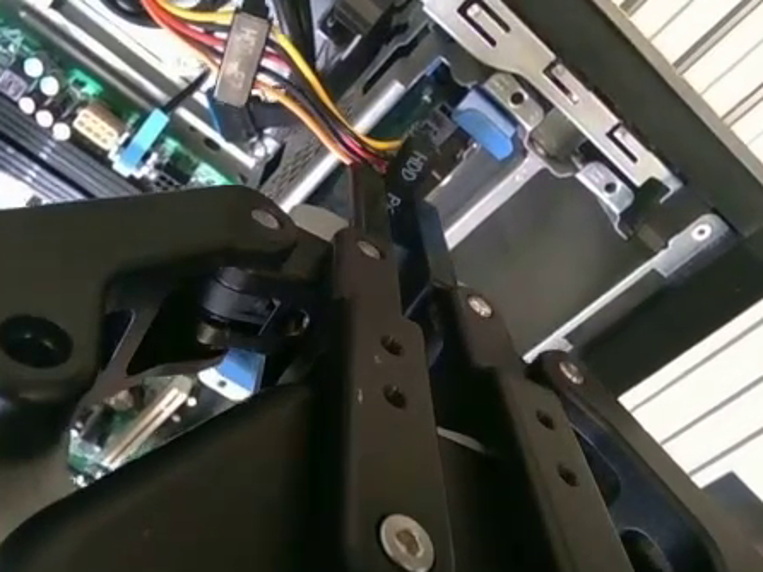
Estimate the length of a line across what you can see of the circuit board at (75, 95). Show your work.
Actual size ≈ 3.3 cm
Endpoints: (49, 132), (92, 74)
Size in pixels = √((92 - 49)² + (132 - 74)²) = 72 px
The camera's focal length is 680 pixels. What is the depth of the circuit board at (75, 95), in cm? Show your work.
Distance from the camera = focal length · actual size / size in pixels = 680 · 3.3 / 72 = 31.2 cm
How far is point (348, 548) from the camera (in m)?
0.060
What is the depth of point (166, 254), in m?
0.092
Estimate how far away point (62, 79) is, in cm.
30.7
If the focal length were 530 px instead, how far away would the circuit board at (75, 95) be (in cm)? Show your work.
Distance from the camera = focal length · actual size / size in pixels = 530 · 3.3 / 72 = 24.3 cm
